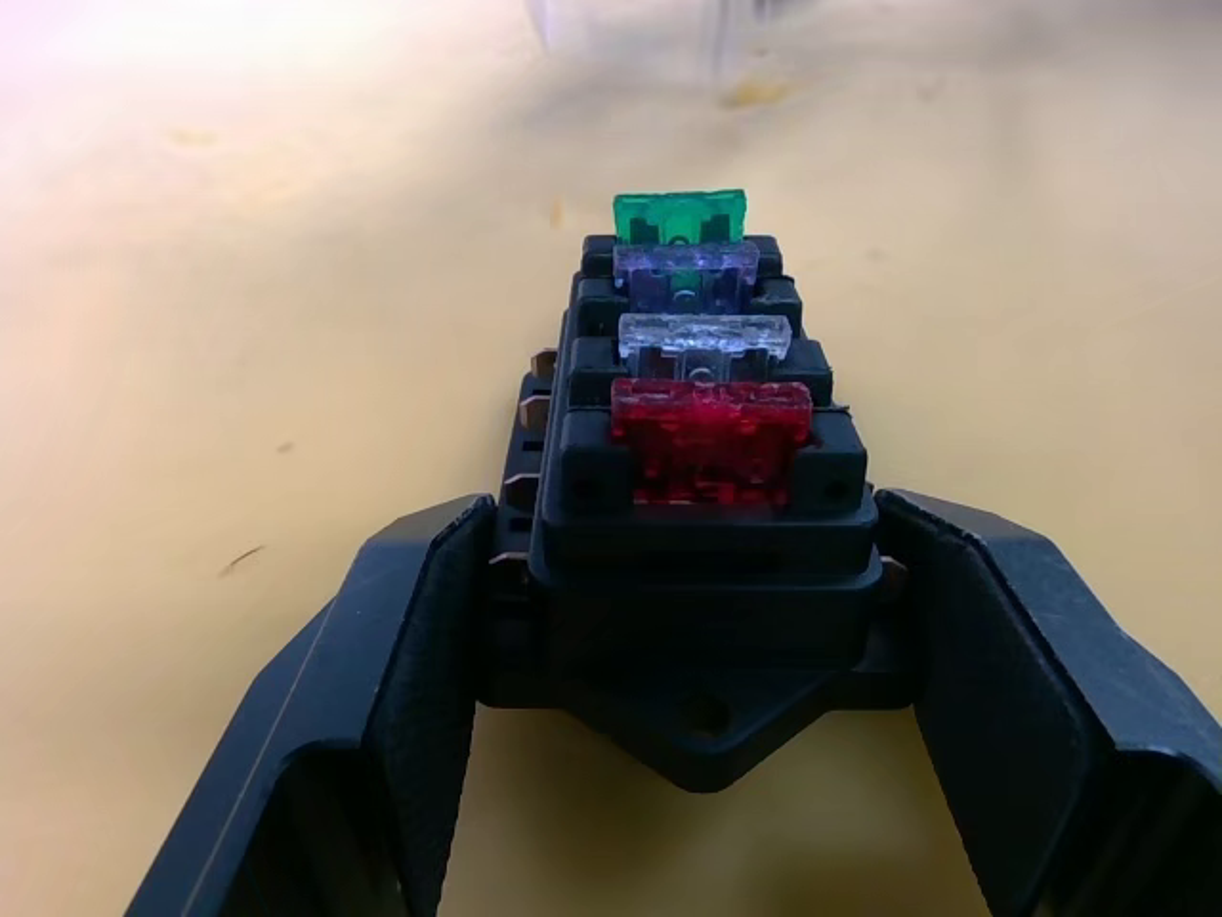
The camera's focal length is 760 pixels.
How long is the red fuse in actual size?
(A) 0.05 m
(B) 0.02 m
(C) 0.03 m
(D) 0.09 m
Answer: B
